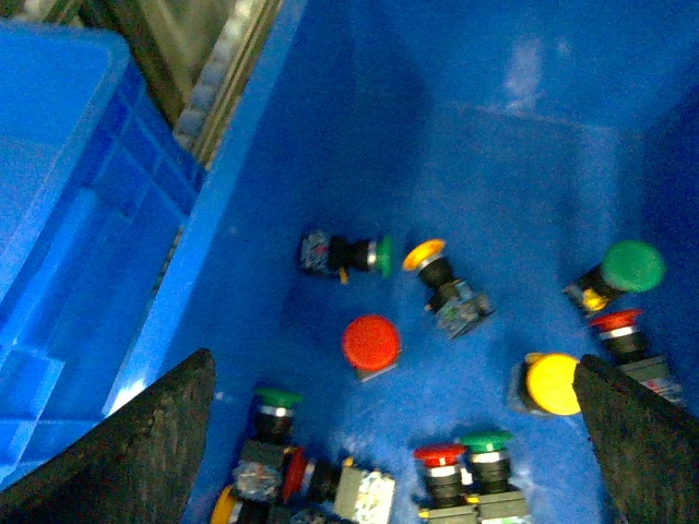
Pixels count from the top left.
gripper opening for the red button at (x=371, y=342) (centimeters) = 4
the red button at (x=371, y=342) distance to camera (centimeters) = 29
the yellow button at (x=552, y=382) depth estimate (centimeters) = 29
